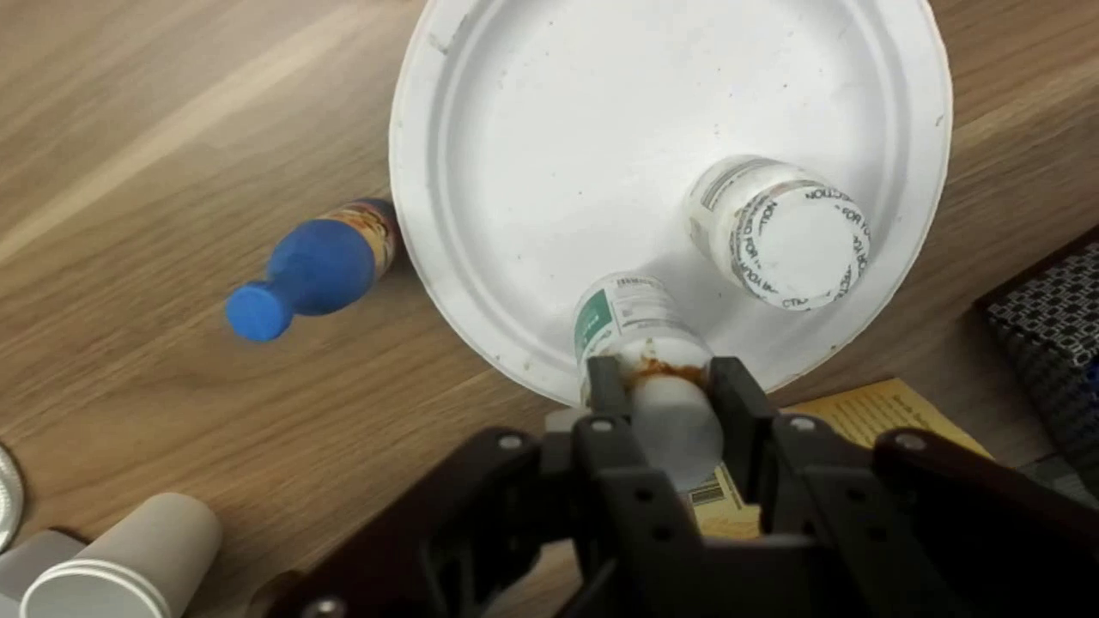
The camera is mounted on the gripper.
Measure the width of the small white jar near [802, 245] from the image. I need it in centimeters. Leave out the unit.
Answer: 4
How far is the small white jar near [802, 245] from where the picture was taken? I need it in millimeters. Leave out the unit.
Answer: 190
